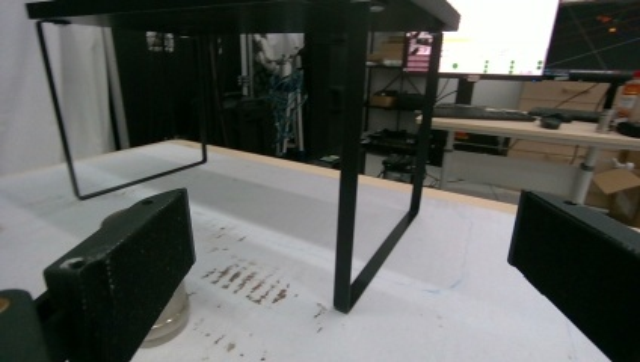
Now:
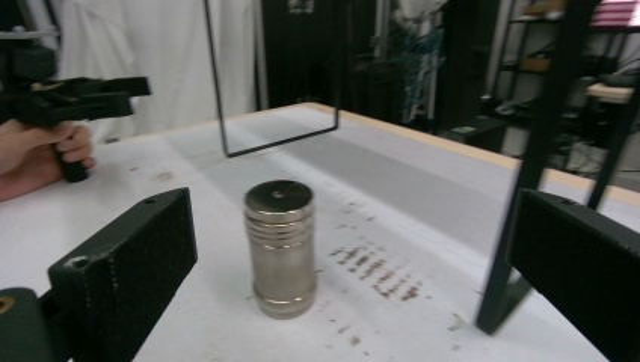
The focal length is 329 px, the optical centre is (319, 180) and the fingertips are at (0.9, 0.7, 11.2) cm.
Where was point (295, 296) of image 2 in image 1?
[166, 317]
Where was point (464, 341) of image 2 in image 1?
[325, 323]
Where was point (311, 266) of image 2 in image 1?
[184, 289]
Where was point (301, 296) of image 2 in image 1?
[172, 317]
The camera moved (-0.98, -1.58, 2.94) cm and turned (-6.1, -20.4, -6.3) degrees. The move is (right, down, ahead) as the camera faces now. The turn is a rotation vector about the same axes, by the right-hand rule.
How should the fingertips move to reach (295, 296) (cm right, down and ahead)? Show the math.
Match in image 1: (166, 317)
Lens distortion: small
Corrected for the turn = (166, 317) rotated by (6.1, 20.4, 6.3) degrees = (285, 257)
Disparity in y = 257 - 296 = -39 px
Pixels from centre = 257 - 180 = 77 px
Depth = (focal length * move down - pixels from centre * move ahead) / disparity = (329 * (-1.58) - 77 * 2.94) / (-39) = (-519.82 - 226.38) / (-39) = -746.2 / (-39) = 19.1 cm
Right of the camera = (x - centre x) * depth / focal length = (295 - 319) * 19.1 / 329 = -1.4 cm
Down from the camera = (y - centre y) * depth / focal length = (296 - 180) * 19.1 / 329 = 6.7 cm
From the fingertips = (right, down, depth) - fingertips = (-1.4, 6.7, 19.1) - (0.9, 0.7, 11.2) = (-2.3, 6.0, 7.9) cm
If I closed now, would that point be between the fingertips? no
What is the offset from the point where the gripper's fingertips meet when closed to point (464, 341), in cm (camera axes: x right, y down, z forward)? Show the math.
Match in image 1: (325, 323)
Lens distortion: small
Corrected for the turn = (325, 323) rotated by (6.1, 20.4, 6.3) degrees = (430, 297)
Disparity in y = 297 - 341 = -44 px
Pixels from centre = 297 - 180 = 117 px
Depth = (focal length * move down - pixels from centre * move ahead) / disparity = (329 * (-1.58) - 117 * 2.94) / (-44) = (-519.82 - 343.98) / (-44) = -863.8 / (-44) = 19.6 cm
Right of the camera = (x - centre x) * depth / focal length = (464 - 319) * 19.6 / 329 = 8.6 cm
Down from the camera = (y - centre y) * depth / focal length = (341 - 180) * 19.6 / 329 = 9.6 cm
From the fingertips = (right, down, depth) - fingertips = (8.6, 9.6, 19.6) - (0.9, 0.7, 11.2) = (7.7, 8.9, 8.4) cm
If I closed now, would that point be between the fingertips? no
